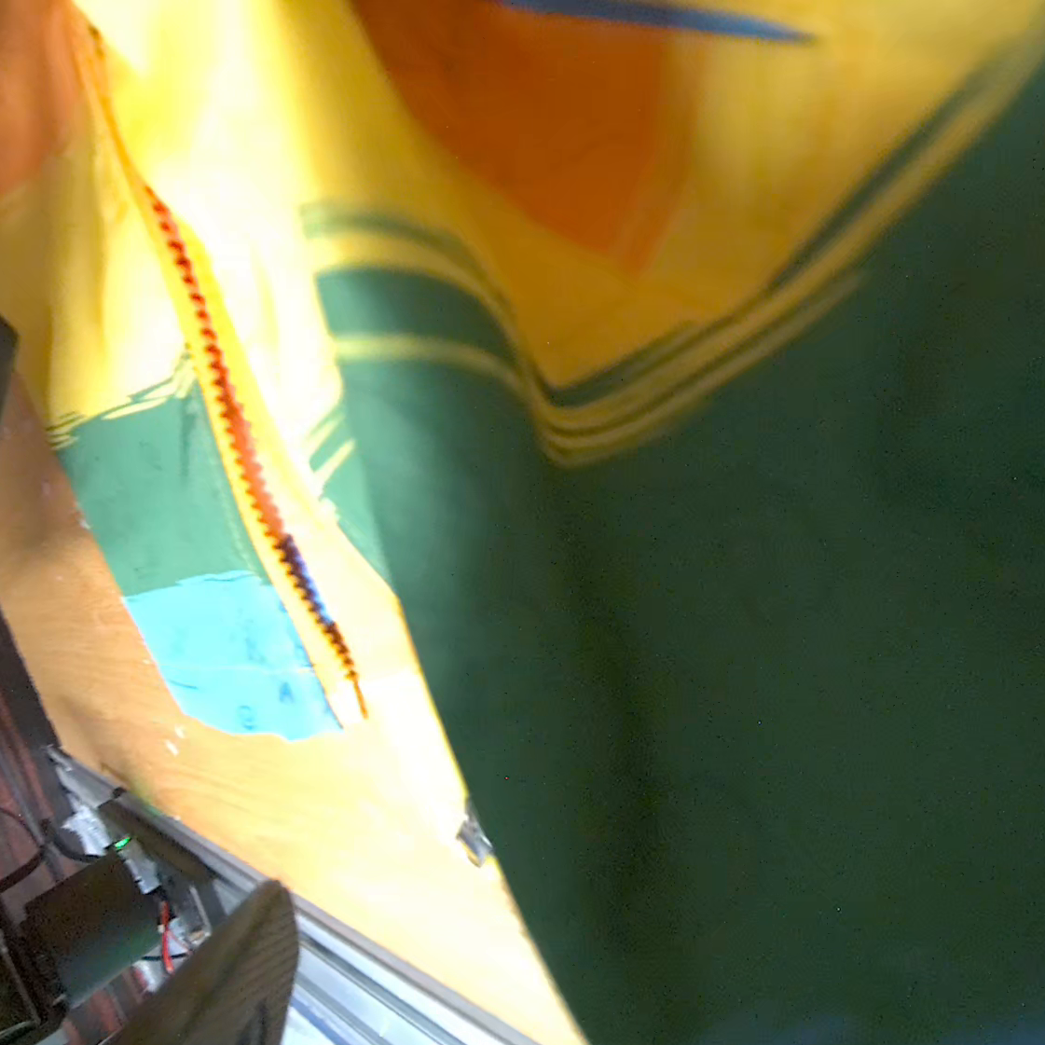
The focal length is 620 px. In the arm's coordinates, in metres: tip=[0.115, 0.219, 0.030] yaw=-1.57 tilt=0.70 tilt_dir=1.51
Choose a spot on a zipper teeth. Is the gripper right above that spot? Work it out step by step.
Zipper teeth: pixel (235, 425)
Where the gripper would land: (620, 802)
Error right in the picture: about -0.102 m
Error up in the picture: about 0.050 m
Picture right, in the arm's axes = (cos(yaw), sin(yaw)) = (cos(-1.57), sin(-1.57)) = (0.001, -1.000)
Picture up, in the arm's axes = (-sin(yaw), cos(yaw)) = (1.000, 0.001)
Move = error right * picture right + error up * picture up = -0.102 * (0.001, -1.000) + 0.050 * (1.000, 0.001) = (0.050, 0.102) m
Target = tip + move = (0.115, 0.219) + (0.050, 0.102) = (0.165, 0.321) m
Length of the move = sqrt(0.050^2 + 0.102^2) = 0.114 m
Lined up (within 0.02 m)? 0.114 >= 0.02, so no
